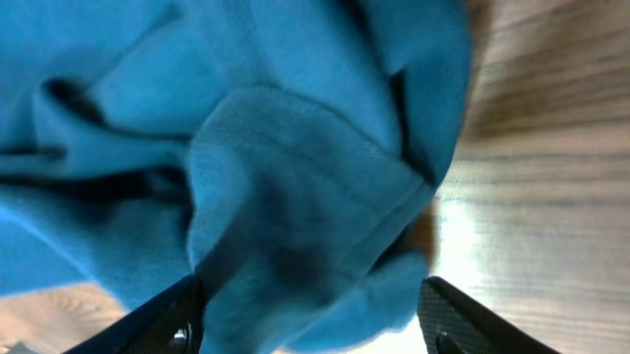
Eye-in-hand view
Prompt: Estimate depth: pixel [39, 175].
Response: 17.5 cm

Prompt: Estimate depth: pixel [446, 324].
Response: 7.6 cm

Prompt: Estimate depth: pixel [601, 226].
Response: 10.6 cm

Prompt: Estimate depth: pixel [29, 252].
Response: 19.2 cm

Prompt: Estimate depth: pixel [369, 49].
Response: 9.6 cm

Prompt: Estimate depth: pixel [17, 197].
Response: 16.6 cm

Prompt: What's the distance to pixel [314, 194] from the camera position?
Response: 10.7 cm

